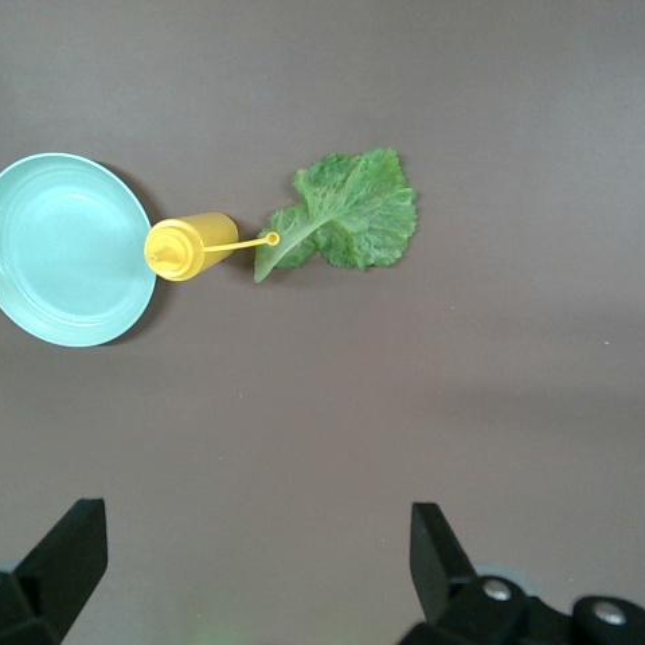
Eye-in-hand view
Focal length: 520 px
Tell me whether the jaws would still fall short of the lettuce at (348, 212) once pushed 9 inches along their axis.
Yep
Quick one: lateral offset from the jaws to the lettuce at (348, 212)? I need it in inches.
About 2.5 inches to the right, I think.
